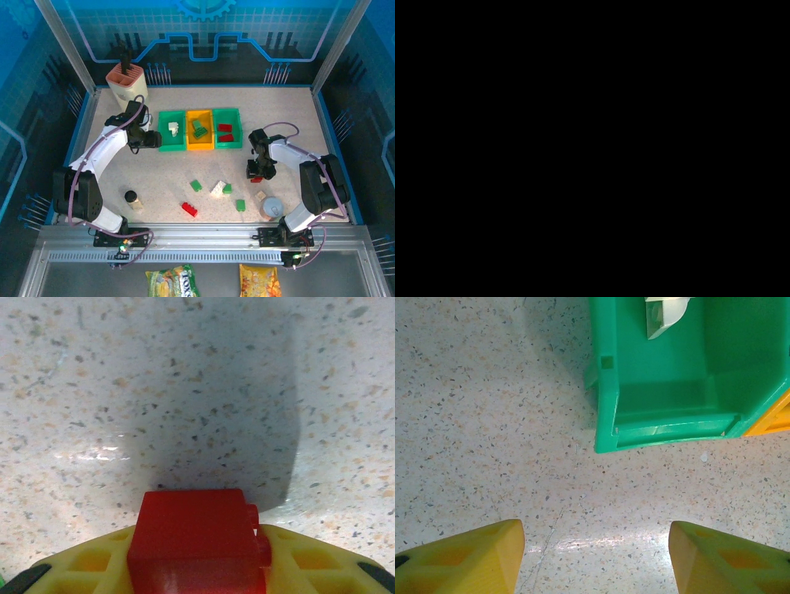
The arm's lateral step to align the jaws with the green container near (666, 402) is 62 millimetres right.
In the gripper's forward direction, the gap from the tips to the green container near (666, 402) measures 140 millimetres.
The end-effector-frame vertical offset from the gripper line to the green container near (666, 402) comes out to 10 millimetres up.
